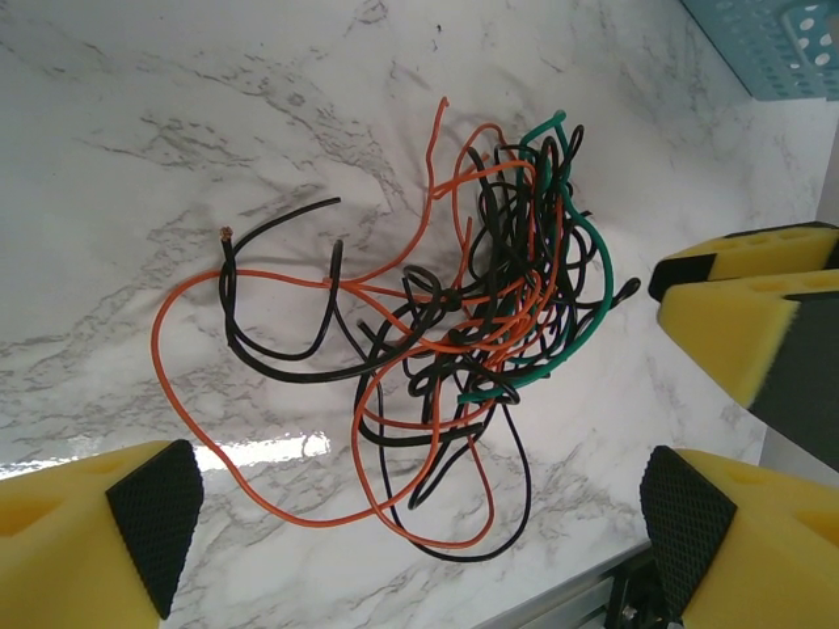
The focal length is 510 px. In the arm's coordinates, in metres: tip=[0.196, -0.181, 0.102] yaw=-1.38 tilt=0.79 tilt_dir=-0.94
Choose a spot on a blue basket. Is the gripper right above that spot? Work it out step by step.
Blue basket: pixel (776, 45)
Going straight down, the gripper lands at: (228, 362)
Gap right in the picture ≈ 0.343 m
Gap up in the picture ≈ 0.153 m
Picture right, in the arm's axes = (cos(yaw), sin(yaw)) = (cos(-1.38), sin(-1.38)) = (0.190, -0.982)
Picture up, in the arm's axes = (-sin(yaw), cos(yaw)) = (0.982, 0.190)
Move = gap right * picture right + gap up * picture up = 0.343 * (0.190, -0.982) + 0.153 * (0.982, 0.190) = (0.215, -0.308) m
Goal = tip + move = (0.196, -0.181) + (0.215, -0.308) = (0.411, -0.489) m
Length of the move = sqrt(0.215^2 + (-0.308)^2) = 0.376 m
Lined up (within 0.02 m)? 0.376 >= 0.02, so no
